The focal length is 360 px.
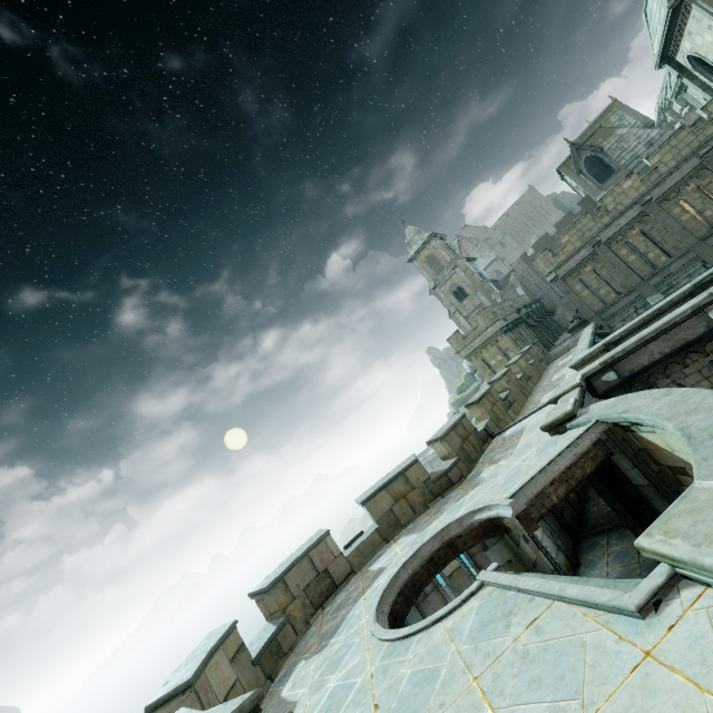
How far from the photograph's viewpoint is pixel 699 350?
34.0ft

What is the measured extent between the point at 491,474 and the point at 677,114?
7739 cm

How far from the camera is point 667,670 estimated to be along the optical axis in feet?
8.34

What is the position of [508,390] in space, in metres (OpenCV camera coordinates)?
(7.56, 1.69, 17.72)

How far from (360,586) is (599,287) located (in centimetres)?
2466

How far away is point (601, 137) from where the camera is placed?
1481 inches

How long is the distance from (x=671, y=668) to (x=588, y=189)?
4628cm

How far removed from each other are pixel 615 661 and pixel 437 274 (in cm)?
5379

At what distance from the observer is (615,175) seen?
118ft

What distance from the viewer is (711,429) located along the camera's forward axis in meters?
4.45

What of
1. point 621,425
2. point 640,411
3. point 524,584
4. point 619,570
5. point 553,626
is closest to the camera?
point 553,626

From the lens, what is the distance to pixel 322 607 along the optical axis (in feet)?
30.4

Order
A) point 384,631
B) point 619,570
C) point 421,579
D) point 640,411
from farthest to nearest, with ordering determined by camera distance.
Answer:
point 619,570, point 421,579, point 640,411, point 384,631

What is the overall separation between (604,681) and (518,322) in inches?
1272

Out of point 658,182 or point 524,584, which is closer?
point 524,584

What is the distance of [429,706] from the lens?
3.79 m

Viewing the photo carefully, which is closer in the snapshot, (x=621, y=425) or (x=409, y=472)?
(x=621, y=425)

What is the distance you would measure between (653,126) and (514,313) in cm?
2805

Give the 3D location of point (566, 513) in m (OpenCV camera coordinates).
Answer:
(7.92, 5.91, 13.45)

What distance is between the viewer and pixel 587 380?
1187 cm

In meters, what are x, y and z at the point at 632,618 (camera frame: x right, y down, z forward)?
(2.38, 2.27, 3.08)

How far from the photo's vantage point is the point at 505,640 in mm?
3893
